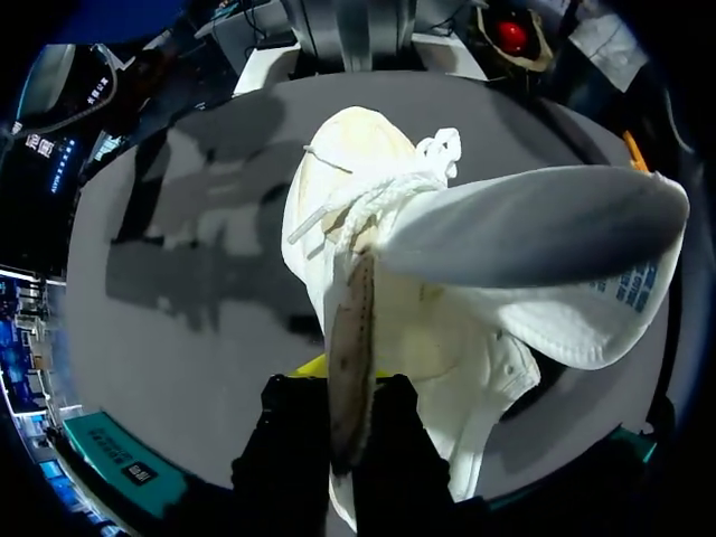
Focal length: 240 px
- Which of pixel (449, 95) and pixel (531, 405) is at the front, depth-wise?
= pixel (531, 405)
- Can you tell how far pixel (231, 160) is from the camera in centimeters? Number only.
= 24.9
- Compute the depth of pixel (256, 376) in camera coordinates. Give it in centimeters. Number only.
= 21.1
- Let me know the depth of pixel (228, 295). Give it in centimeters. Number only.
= 22.5
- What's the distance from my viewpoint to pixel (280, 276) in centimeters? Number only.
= 22.2
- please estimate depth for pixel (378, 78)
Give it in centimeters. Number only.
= 24.6
